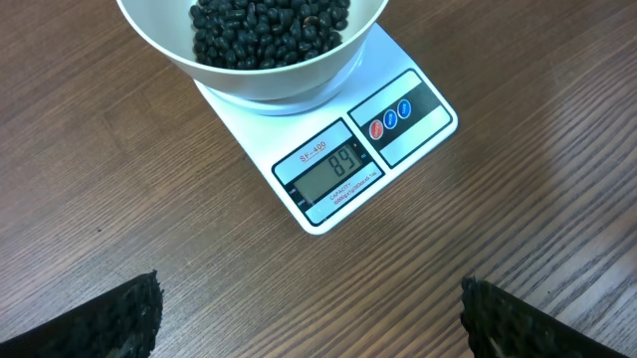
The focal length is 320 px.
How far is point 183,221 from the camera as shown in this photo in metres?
0.250

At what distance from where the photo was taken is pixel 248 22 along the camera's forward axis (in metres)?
0.226

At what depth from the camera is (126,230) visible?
0.248 metres

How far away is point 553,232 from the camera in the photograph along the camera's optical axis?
254mm

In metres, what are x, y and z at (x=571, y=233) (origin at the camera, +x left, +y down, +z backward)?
(-0.201, 0.042, -0.254)

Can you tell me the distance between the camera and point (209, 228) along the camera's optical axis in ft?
0.817

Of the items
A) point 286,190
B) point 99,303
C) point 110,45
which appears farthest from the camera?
point 110,45

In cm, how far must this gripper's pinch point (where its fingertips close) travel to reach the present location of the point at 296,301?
15.4

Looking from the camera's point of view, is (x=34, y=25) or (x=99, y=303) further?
(x=34, y=25)

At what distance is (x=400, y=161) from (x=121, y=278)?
22.7 centimetres

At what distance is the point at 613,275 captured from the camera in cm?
24.7

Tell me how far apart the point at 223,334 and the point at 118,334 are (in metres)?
0.172

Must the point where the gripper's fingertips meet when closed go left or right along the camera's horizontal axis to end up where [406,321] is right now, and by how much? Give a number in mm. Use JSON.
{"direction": "right", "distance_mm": 65}

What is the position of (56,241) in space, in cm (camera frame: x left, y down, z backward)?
(20.2, 4.7, -24.4)

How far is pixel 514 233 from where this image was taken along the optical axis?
25.3 centimetres

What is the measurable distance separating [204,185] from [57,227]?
0.116 m

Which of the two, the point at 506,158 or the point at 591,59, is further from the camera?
the point at 591,59

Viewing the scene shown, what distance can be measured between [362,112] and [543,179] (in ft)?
0.528

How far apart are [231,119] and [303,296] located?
144 millimetres

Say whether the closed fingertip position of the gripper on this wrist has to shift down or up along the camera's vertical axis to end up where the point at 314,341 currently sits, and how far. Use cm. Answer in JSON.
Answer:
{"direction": "down", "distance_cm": 8.3}

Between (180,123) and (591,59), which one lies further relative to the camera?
(591,59)

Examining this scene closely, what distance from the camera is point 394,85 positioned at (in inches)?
10.10

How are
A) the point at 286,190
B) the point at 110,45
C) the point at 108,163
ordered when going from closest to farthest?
the point at 286,190, the point at 108,163, the point at 110,45

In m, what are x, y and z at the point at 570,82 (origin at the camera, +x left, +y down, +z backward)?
(-0.225, -0.088, -0.287)

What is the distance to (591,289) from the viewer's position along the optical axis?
9.61 inches

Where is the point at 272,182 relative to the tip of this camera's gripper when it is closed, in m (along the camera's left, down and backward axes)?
(0.034, -0.032, -0.142)

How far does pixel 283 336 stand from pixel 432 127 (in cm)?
19.3
